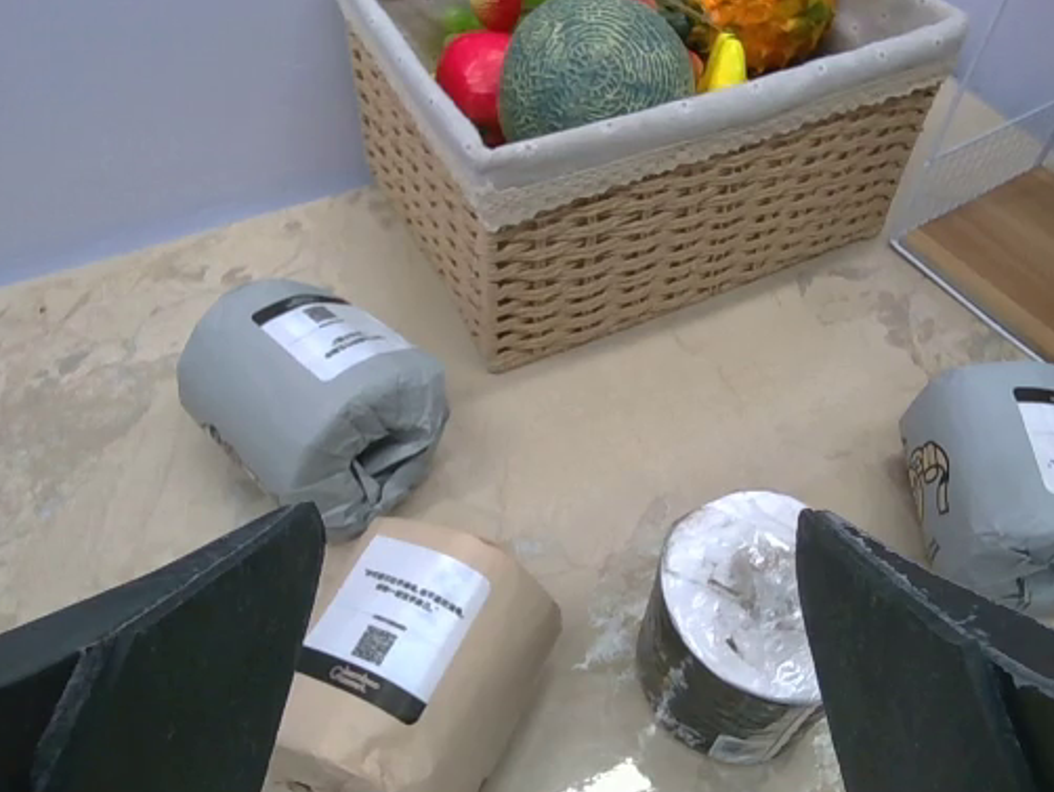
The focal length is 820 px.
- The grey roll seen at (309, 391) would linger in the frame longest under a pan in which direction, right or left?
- Left
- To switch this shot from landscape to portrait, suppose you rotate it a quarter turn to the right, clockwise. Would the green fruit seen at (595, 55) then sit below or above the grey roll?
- Below
